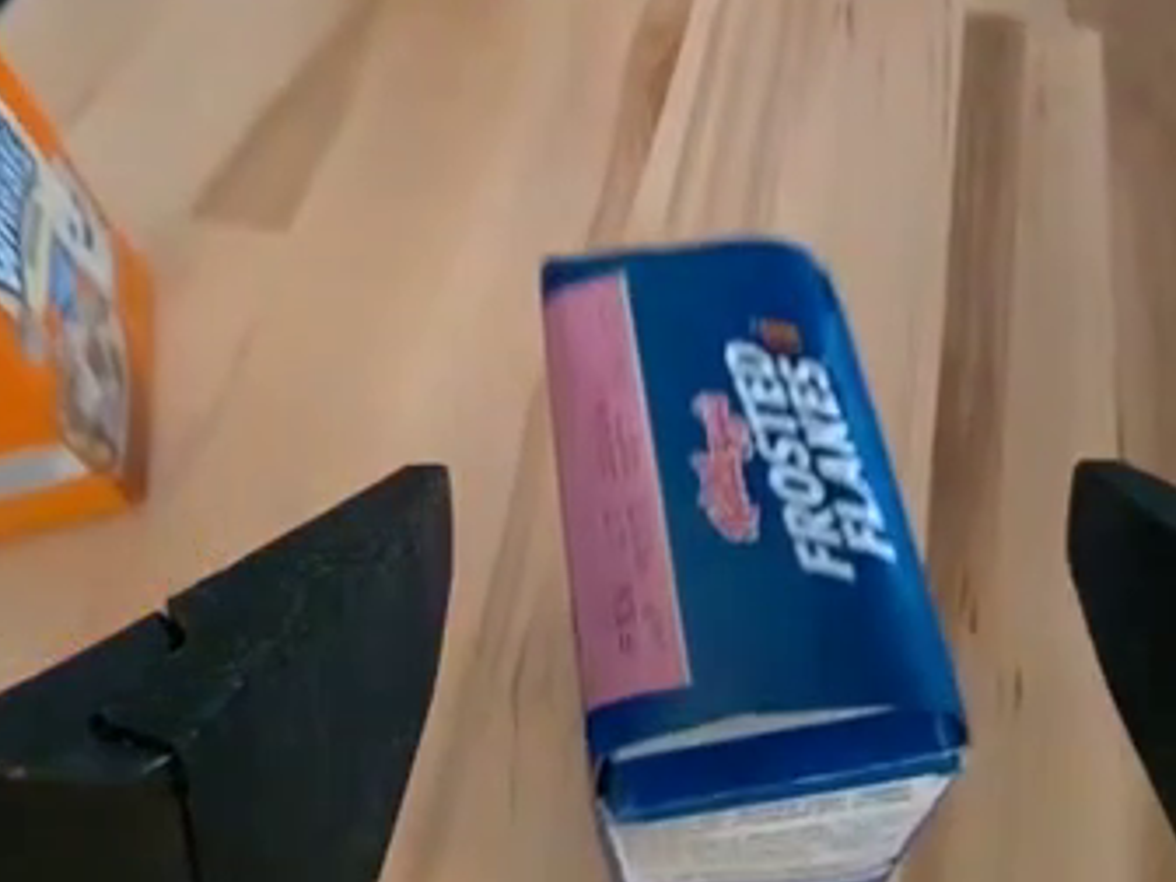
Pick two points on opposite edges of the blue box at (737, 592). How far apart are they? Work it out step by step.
Real size ≈ 4.0 cm
Opposite edges: (572, 613), (926, 569)
Apparent size = √((926 − 572)² + (613 − 569)²) = 357 px
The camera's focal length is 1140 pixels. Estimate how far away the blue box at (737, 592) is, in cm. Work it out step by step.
Distance = focal length × real size / apparent size = 1140 × 4.0 / 357 = 12.8 cm
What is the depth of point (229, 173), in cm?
33.4
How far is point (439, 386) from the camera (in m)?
0.290
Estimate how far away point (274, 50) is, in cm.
36.7
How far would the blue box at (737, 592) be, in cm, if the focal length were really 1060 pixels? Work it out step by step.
Distance = focal length × real size / apparent size = 1060 × 4.0 / 357 = 11.9 cm
